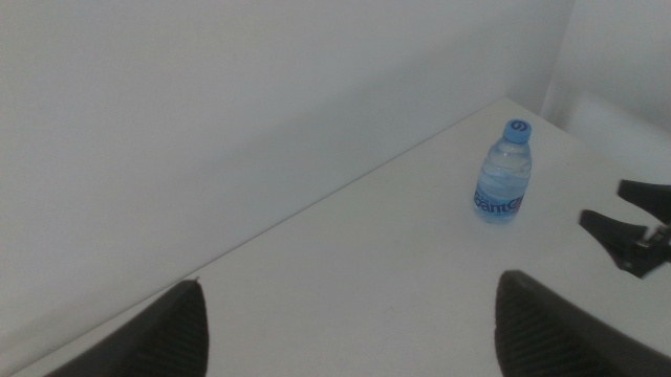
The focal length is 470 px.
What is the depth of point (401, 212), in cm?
75.8
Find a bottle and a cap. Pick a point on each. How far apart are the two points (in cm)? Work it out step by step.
Bottle: pixel (506, 165), depth ~ 61.2 cm
Cap: pixel (518, 127), depth ~ 60.1 cm
Offset across the image ~ 5.0 cm
Depth offset = 61.2 - 60.1 = 1.1 cm
Total distance = sqrt(offset across the image**2 + depth offset**2) = sqrt(5.0**2 + 1.1**2) = 5.1 cm
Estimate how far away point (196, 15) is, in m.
0.462
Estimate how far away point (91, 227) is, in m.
0.535
